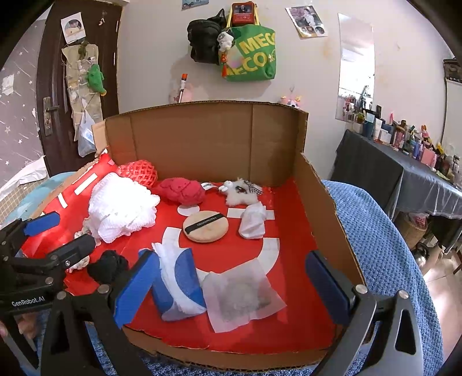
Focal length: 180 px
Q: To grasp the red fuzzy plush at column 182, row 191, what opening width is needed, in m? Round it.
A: I'd say 0.04m.
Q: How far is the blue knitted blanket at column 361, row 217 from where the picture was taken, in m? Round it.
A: About 0.23m from the camera.
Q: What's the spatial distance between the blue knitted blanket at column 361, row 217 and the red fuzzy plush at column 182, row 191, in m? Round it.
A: Roughly 0.29m in a straight line.
